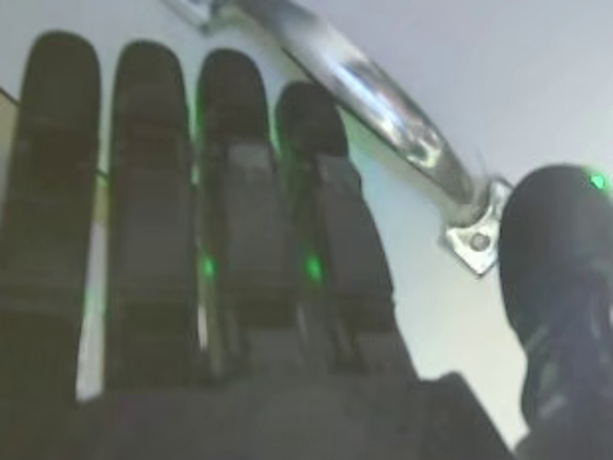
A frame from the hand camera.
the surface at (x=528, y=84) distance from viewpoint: 20.2 centimetres
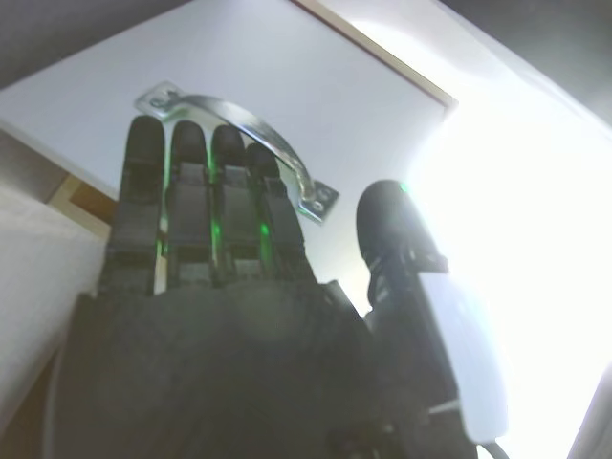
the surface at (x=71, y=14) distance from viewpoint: 18.3 centimetres
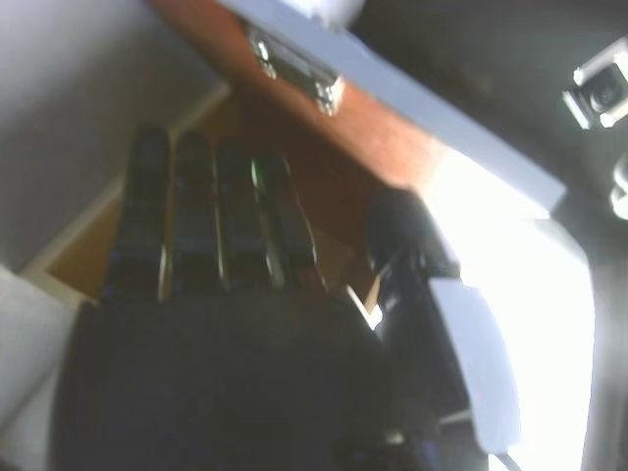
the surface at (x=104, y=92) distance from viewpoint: 21.7 centimetres
